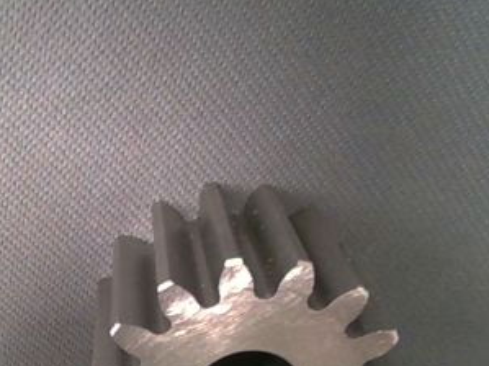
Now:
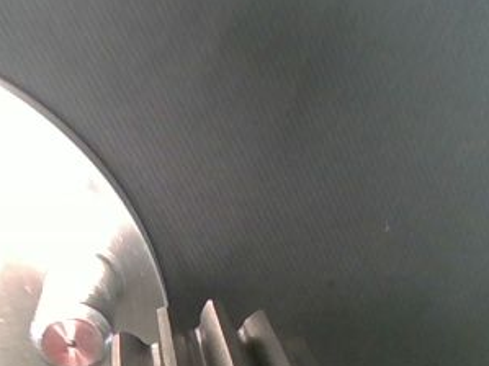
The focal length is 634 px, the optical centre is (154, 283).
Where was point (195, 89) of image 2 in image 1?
out of view
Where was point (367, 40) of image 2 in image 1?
out of view
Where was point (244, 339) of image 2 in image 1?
on the gripper
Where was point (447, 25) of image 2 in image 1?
out of view
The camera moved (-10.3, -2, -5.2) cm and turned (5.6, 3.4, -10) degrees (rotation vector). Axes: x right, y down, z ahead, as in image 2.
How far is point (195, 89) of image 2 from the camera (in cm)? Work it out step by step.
Same point in image 1: out of view, so can't triangulate
Estimated depth ≈ 12.1 cm
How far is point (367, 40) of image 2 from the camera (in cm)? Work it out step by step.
Same point in image 1: out of view, so can't triangulate
Estimated depth ≈ 11.8 cm
